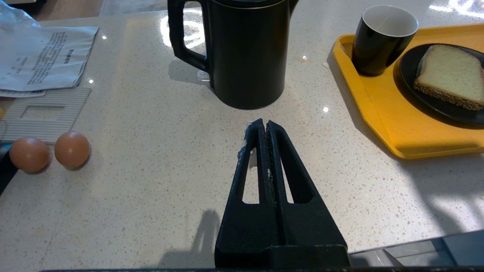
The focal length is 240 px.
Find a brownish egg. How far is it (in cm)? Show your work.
Location: (29, 149)
Edge pixels: (29, 137), (29, 172)
Size in the image = 172 − 137 = 35 px
Real size ≈ 5.1 cm
Distance = focal length × real size / size in the image = 240 × 5.1 / 35 = 35.0 cm
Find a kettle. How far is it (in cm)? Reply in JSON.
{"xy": [246, 23], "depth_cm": 29.7}
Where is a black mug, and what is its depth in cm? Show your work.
Location: (368, 57)
Edge pixels: (358, 26), (401, 53)
Size in the image = √((401 − 358)² + (53 − 26)²) = 51 px
Real size ≈ 8.6 cm
Distance = focal length × real size / size in the image = 240 × 8.6 / 51 = 40.5 cm
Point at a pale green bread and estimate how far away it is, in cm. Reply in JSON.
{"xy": [449, 80], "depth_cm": 42.8}
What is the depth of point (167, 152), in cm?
38.0
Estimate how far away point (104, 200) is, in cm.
34.0
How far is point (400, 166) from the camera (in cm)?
36.4
